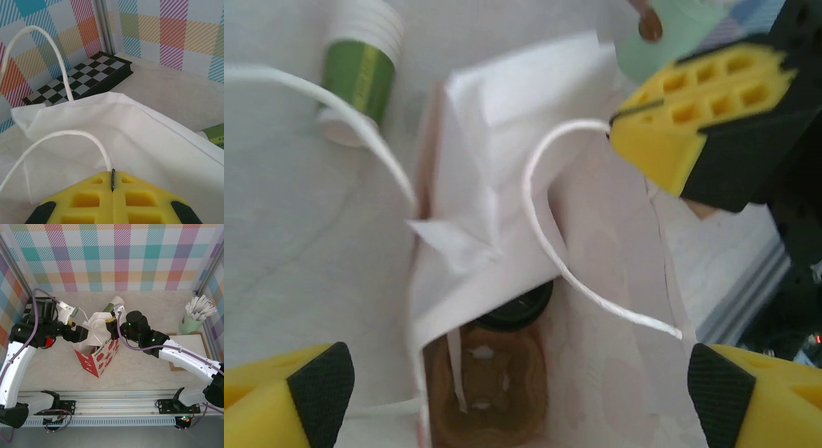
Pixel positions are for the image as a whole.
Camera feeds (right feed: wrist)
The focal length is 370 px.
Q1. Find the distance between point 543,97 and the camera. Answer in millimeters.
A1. 183 mm

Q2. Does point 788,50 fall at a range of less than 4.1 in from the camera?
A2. no

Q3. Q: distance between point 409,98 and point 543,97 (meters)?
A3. 0.358 m

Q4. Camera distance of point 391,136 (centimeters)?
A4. 45.8 cm

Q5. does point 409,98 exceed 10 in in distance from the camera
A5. yes

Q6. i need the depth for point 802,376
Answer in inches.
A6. 2.8 in

